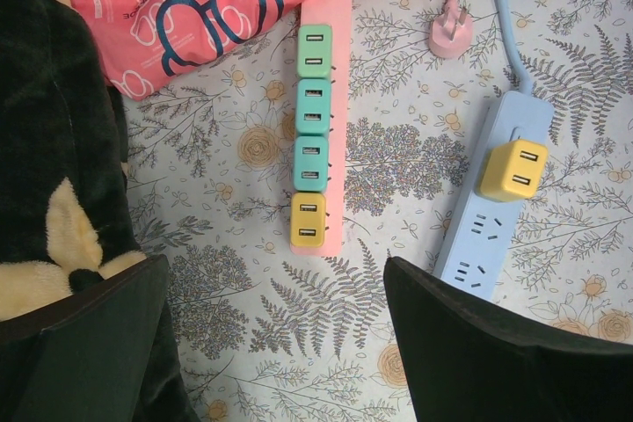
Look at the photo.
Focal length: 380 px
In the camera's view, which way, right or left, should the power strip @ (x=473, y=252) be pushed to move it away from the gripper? right
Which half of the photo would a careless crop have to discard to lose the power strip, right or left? right
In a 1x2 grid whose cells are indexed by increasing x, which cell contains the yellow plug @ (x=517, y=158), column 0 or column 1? column 1
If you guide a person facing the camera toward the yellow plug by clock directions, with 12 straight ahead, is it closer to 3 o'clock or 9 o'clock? 9 o'clock
